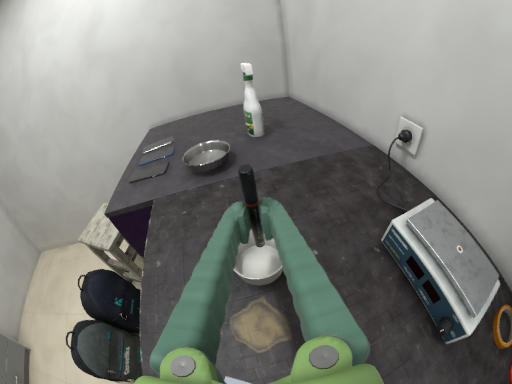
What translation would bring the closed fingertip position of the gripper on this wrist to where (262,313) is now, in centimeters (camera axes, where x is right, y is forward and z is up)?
(1.1, 1.3, -14.8)

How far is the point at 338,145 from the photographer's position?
58.3cm

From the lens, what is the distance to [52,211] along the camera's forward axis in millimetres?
1077

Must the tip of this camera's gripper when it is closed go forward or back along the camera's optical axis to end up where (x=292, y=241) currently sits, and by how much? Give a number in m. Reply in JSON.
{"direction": "back", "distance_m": 0.104}

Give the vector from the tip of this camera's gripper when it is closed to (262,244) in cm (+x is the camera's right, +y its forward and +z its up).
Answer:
(1.1, 4.1, -4.6)

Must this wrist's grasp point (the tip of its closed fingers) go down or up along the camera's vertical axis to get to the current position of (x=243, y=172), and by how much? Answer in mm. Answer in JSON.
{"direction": "up", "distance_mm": 50}

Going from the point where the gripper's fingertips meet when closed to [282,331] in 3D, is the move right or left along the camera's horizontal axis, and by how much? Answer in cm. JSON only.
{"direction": "right", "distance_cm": 3.9}

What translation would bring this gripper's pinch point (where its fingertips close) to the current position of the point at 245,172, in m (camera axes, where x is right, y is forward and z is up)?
(-0.009, -0.043, 0.050)

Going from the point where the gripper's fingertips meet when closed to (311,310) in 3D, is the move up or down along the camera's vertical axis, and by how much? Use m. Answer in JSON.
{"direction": "down", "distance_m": 0.018}

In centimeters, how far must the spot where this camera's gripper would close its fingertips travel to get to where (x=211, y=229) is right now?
18.0

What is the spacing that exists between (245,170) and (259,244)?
0.13m

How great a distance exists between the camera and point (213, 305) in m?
0.09

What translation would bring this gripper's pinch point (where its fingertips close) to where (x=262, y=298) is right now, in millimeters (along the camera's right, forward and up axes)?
(12, 32, -132)

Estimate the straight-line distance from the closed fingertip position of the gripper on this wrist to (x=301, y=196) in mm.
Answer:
220

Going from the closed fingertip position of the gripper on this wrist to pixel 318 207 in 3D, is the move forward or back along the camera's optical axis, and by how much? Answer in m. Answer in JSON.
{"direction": "forward", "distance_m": 0.161}

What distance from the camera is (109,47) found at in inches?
25.19

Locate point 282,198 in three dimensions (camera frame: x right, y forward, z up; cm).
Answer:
(5.9, 42.7, -1.4)

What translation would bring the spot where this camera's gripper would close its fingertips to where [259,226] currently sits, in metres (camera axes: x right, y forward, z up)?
(0.006, 0.014, -0.014)
